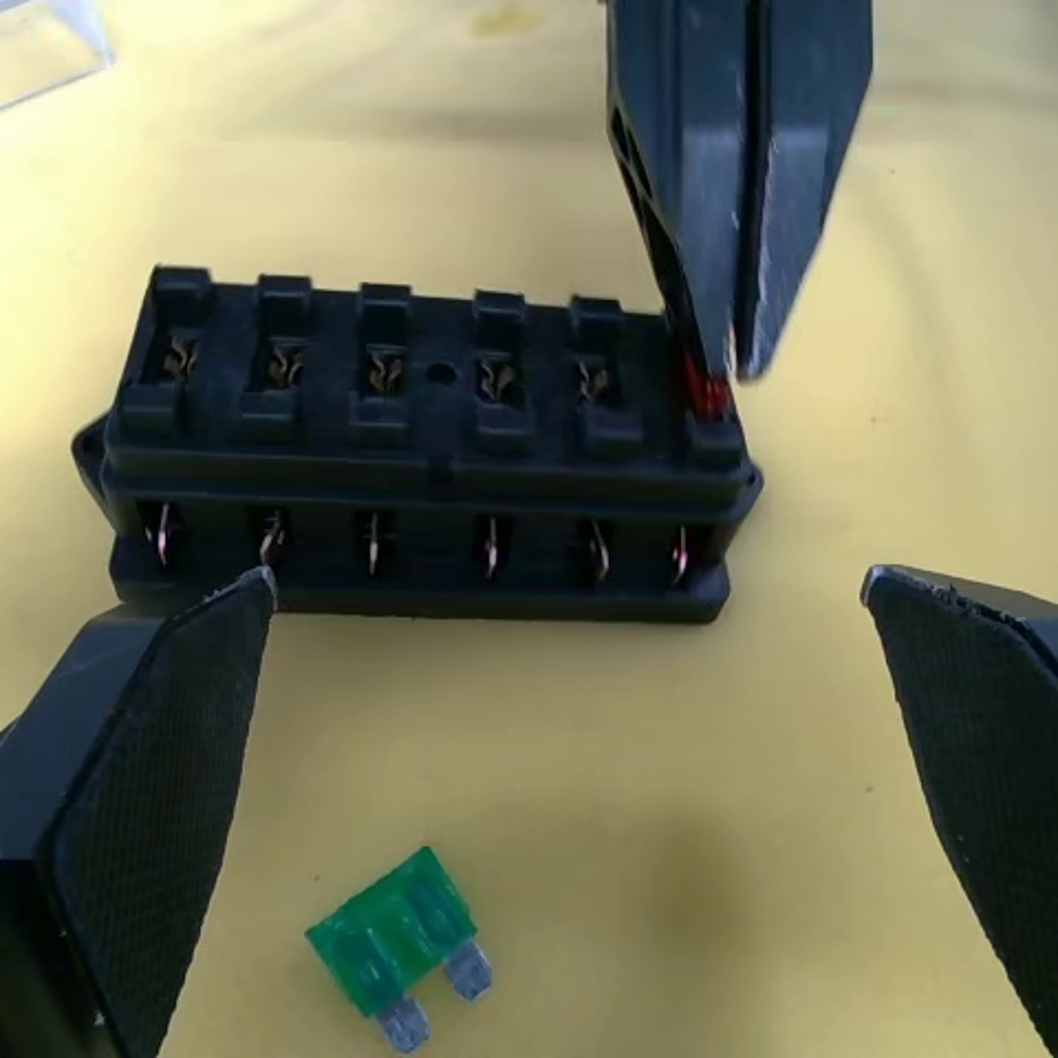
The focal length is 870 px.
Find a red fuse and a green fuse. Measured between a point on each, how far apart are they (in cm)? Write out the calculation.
Red fuse: at (704, 397), depth ≈ 12.2 cm
Green fuse: at (397, 959), depth ≈ 10.4 cm
Offset in the image plane ≈ 8.2 cm
Depth offset = 12.2 - 10.4 = 1.8 cm
Total distance = √(offset in the image plane² + depth offset²) = √(8.2² + 1.8²) = 8.4 cm
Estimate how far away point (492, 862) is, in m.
0.115
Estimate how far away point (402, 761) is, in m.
0.124
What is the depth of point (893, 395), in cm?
16.0
